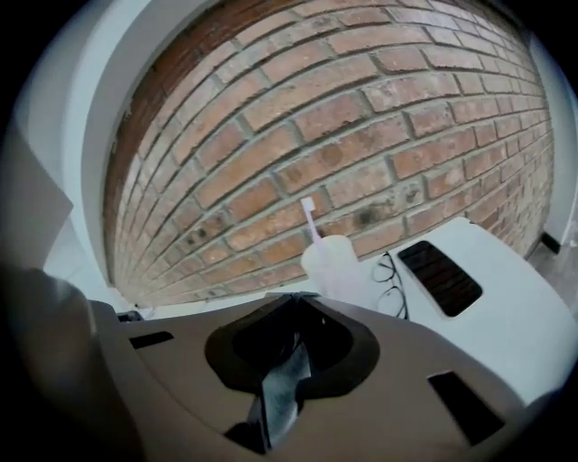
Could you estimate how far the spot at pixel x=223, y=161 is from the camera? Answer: Approx. 21.7 cm.
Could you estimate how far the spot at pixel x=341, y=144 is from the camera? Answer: Approx. 18.5 cm.
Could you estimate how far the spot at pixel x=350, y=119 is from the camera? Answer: Approx. 16.6 cm.
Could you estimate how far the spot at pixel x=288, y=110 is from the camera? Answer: Approx. 17.1 cm.
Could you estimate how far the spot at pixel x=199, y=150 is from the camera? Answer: Approx. 21.0 cm.
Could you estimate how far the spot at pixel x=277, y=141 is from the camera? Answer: Approx. 19.5 cm.
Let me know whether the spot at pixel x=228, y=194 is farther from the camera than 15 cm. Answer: Yep.
